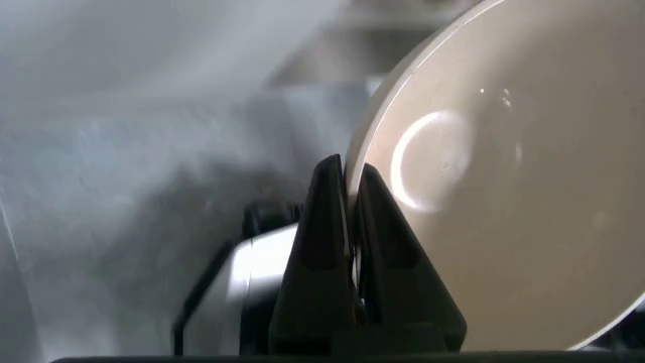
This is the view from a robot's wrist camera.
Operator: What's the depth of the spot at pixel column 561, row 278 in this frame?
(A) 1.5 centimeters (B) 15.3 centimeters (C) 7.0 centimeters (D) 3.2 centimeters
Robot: B
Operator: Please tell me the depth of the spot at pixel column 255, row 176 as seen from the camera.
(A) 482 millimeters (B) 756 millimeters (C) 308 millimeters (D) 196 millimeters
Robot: B
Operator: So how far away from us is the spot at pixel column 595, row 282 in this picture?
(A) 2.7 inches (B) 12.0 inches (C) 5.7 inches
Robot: C
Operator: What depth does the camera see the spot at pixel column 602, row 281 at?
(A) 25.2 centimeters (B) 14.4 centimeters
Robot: B
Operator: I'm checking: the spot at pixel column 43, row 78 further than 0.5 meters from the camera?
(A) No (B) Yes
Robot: A
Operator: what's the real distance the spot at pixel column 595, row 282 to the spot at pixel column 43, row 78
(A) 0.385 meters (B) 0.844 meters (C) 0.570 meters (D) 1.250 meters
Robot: A
